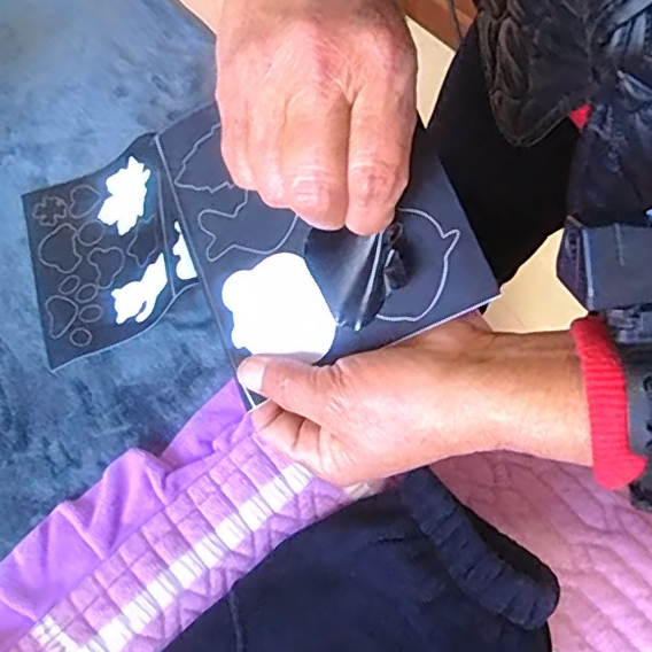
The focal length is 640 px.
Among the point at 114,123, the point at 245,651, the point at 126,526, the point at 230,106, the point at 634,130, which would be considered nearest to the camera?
the point at 230,106

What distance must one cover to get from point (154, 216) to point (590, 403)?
1.030 ft

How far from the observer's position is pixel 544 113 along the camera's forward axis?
36.0 cm

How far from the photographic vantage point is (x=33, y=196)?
0.493 meters

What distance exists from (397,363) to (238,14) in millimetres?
141

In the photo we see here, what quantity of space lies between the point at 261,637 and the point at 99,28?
19.87 inches

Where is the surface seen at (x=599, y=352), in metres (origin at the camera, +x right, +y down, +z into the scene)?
(0.101, 0.010, 0.236)

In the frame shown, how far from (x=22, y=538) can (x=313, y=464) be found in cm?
22.9

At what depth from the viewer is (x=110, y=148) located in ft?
1.671

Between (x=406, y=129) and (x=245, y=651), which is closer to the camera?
(x=406, y=129)

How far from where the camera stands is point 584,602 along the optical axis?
383 mm

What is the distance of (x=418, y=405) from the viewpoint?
24.6 centimetres

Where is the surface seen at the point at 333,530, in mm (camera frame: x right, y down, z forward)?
(4, 119, 373)

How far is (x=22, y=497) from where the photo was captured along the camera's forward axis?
414 mm

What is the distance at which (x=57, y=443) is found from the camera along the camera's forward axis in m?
0.428

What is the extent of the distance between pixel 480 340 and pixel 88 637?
0.293 metres

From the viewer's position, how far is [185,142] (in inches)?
12.46

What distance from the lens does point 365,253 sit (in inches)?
10.17

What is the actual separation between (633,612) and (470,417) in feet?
0.773

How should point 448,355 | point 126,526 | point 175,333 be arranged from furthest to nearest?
point 175,333
point 126,526
point 448,355

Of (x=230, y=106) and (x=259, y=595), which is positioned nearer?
(x=230, y=106)

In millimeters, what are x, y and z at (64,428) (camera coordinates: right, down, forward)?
(-175, 69, 431)
